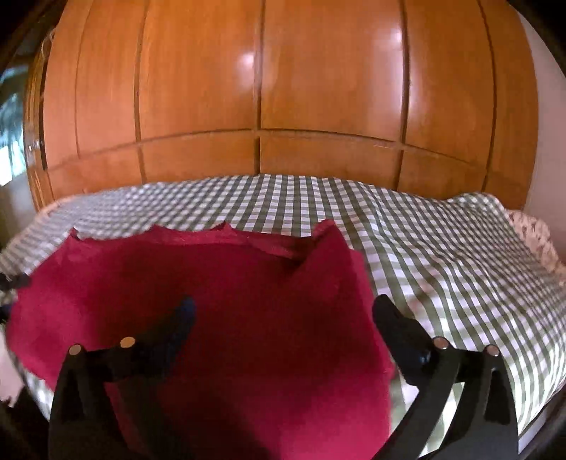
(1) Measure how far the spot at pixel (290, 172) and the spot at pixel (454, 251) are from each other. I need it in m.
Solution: They're about 0.439 metres apart.
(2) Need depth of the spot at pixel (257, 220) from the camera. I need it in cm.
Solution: The spot at pixel (257, 220) sits about 36.2 centimetres away.
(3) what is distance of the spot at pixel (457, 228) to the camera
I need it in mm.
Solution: 370 millimetres.
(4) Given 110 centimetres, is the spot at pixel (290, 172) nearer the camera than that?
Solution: yes
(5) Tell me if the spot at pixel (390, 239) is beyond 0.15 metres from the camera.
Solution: yes
